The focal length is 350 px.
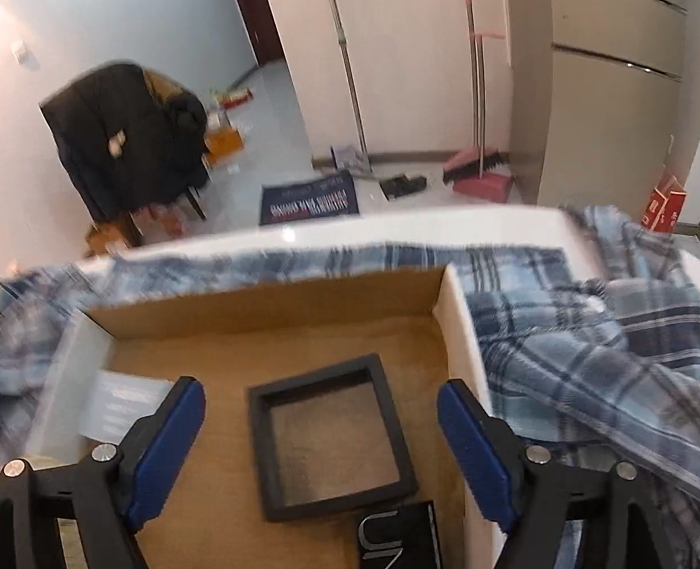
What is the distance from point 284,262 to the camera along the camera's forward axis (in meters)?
0.249

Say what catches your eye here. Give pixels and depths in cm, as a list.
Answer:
- black square frame case (332,436): 16.1 cm
- blue plaid shirt (604,341): 14.4 cm
- shallow cardboard box (453,318): 15.6 cm
- grey booklet (121,403): 16.4 cm

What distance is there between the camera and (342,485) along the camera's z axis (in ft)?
0.476

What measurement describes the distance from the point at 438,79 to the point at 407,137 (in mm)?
318

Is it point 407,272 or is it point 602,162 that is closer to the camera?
point 407,272

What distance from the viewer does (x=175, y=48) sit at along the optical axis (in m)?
2.094

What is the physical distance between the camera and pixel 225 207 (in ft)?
5.328

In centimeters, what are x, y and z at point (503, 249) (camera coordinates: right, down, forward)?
(10.6, -2.4, 22.5)

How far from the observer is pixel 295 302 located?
0.184 meters

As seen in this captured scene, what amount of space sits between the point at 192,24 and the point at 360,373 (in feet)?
11.250

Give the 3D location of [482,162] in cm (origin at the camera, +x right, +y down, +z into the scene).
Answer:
(53.7, -48.3, 127.3)

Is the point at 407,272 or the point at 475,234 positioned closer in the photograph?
the point at 407,272

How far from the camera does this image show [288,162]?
5.885 ft

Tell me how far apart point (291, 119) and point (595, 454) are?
246.7cm

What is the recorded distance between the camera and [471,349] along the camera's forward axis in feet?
0.443

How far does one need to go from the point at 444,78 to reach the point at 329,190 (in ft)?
2.346

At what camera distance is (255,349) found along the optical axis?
197 mm

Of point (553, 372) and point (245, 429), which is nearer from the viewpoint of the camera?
point (553, 372)
